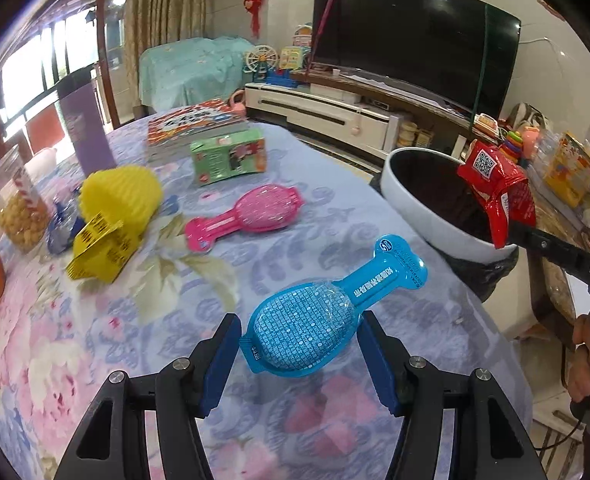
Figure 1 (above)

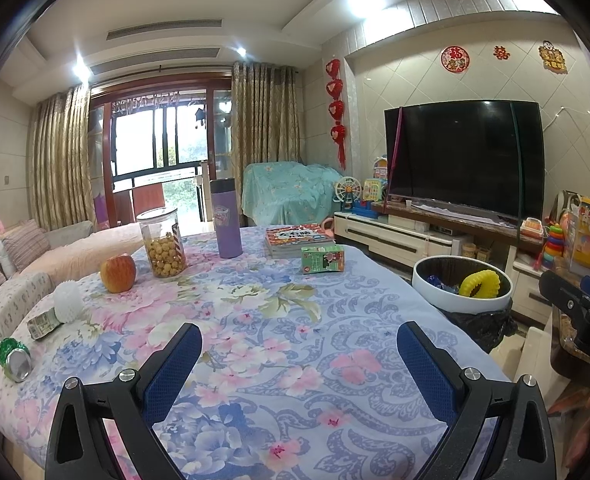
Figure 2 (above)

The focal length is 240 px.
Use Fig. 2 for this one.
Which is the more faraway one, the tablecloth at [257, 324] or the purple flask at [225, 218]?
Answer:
the purple flask
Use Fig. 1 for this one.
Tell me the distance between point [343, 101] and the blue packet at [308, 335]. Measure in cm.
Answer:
126 centimetres
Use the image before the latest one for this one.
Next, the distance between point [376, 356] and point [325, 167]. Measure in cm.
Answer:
22 centimetres
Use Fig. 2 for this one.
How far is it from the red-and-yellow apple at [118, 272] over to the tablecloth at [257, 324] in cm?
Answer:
33 centimetres
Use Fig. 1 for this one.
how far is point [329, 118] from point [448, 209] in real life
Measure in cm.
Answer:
106 centimetres
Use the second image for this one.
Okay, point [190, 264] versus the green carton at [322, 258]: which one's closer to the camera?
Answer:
the green carton at [322, 258]
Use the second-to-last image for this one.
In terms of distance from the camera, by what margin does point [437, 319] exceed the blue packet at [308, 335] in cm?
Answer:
4 centimetres
